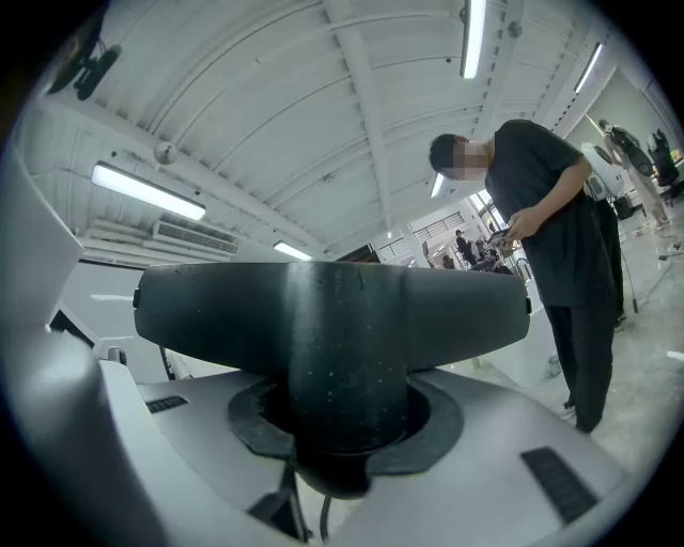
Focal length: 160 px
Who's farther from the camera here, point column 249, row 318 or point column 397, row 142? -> The more distant is point column 397, row 142.
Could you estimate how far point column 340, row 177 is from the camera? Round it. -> Estimated at 213 cm.
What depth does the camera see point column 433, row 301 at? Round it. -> 8 cm, roughly.
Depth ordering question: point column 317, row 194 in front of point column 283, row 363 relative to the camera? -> nope
